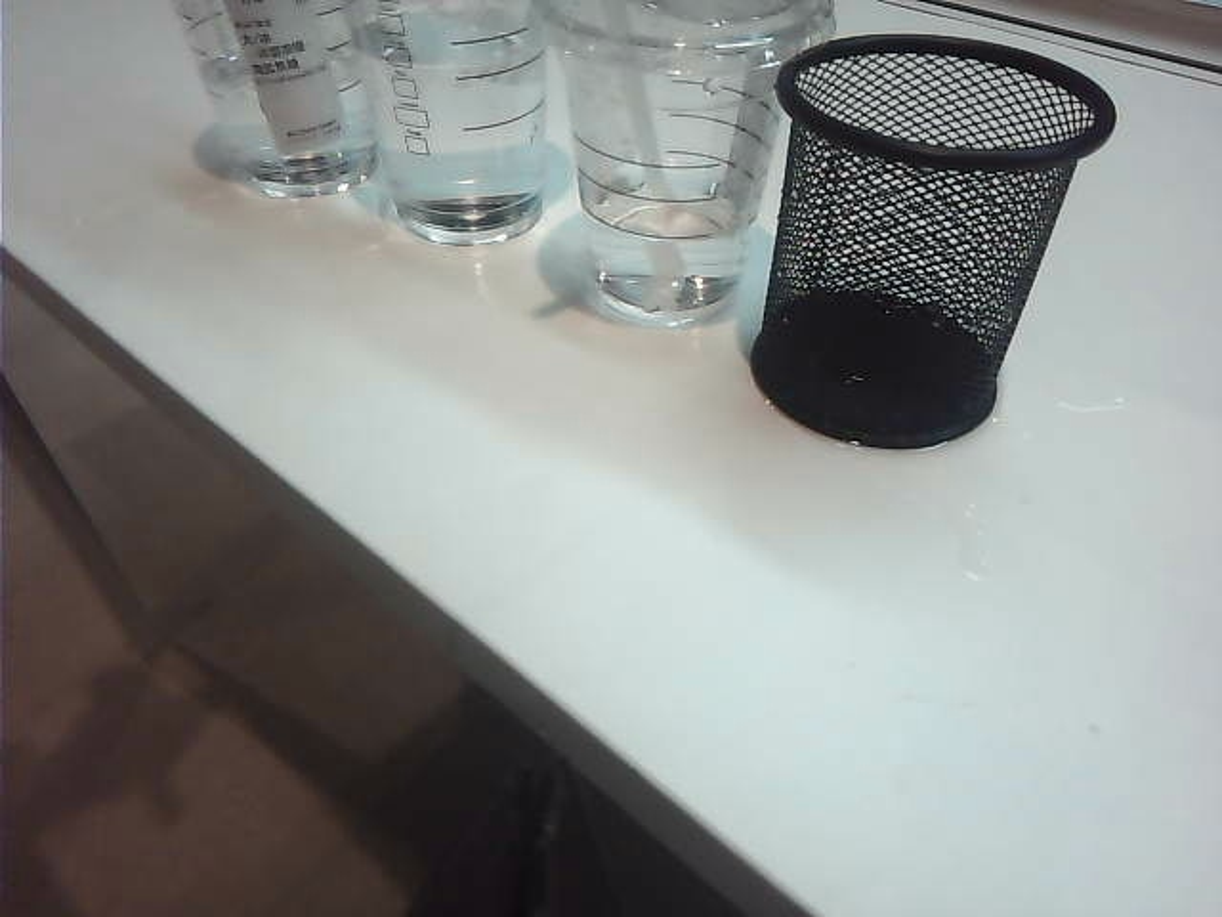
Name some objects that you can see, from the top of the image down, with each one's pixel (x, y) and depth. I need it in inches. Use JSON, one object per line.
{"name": "clear measuring cup", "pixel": [457, 86], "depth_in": 12.5}
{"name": "clear measuring cup", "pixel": [285, 86], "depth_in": 14.2}
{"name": "clear measuring cup", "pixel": [674, 117], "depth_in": 10.5}
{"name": "black mesh pen holder", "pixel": [927, 180], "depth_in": 8.9}

